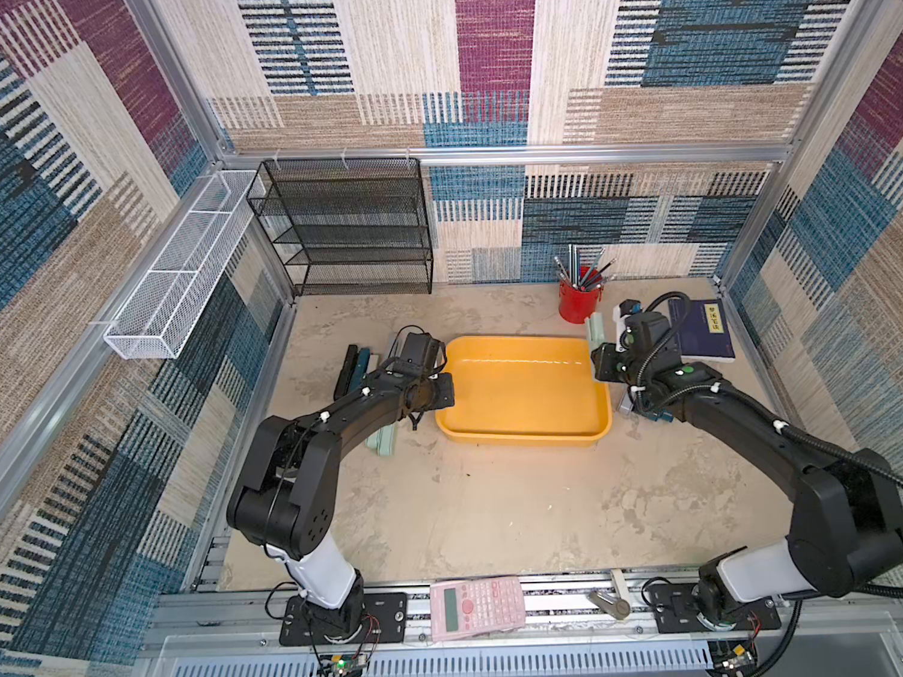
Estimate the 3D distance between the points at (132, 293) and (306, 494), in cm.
47.0
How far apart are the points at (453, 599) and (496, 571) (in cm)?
8.4
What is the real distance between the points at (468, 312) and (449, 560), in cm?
58.7
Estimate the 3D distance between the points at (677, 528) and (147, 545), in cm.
91.6
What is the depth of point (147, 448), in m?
0.756
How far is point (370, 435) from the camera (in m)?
0.609
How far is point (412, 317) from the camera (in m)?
1.169
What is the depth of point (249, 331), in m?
1.079
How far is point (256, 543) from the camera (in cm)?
49.8
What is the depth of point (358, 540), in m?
0.834
